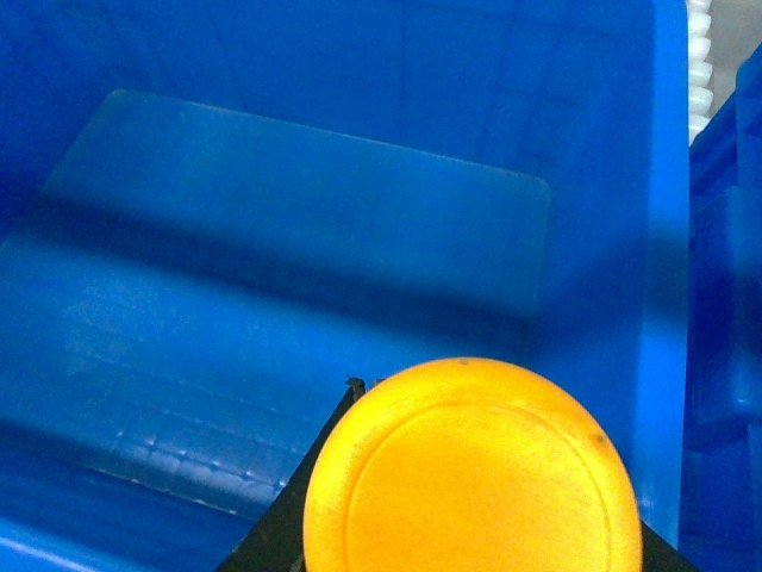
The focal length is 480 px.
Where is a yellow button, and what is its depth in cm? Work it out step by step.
Pixel: (473, 468)
Edges: (314, 464), (623, 464)
Span in the image = 623 - 314 = 309 px
Physical span ≈ 4.0 cm
Depth = focal length · physical span / span in the image = 480 · 4.0 / 309 = 6.2 cm
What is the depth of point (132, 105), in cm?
41.4
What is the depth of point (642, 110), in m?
0.223
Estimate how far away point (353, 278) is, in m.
0.353
